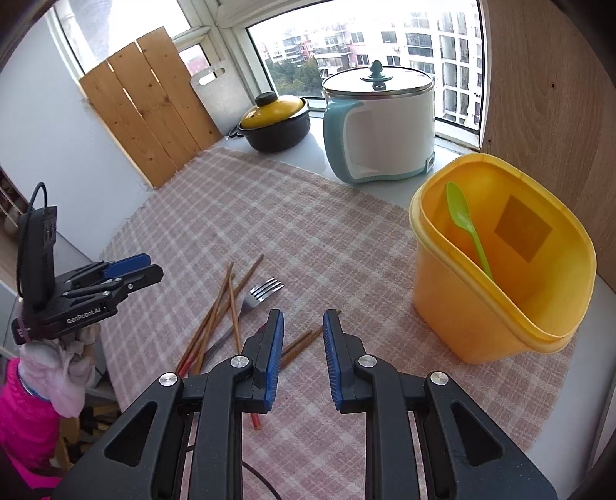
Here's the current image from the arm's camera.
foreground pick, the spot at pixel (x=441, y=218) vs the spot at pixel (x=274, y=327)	the spot at pixel (x=274, y=327)
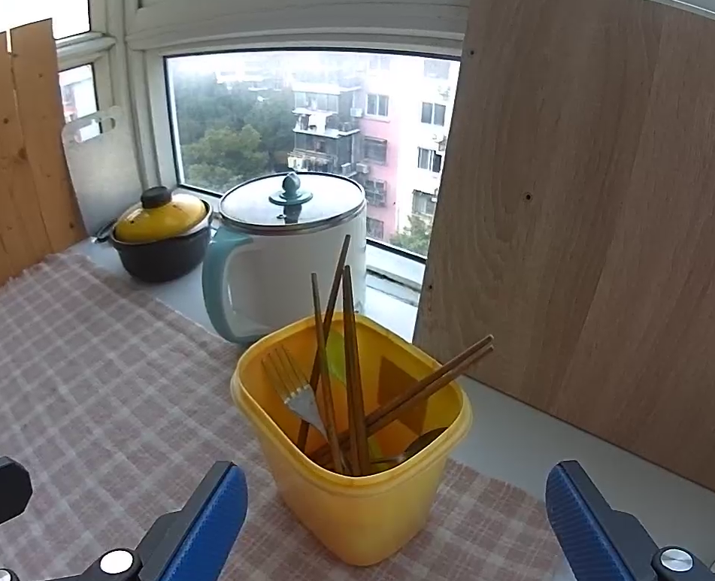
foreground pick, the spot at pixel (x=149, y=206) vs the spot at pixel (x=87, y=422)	the spot at pixel (x=87, y=422)
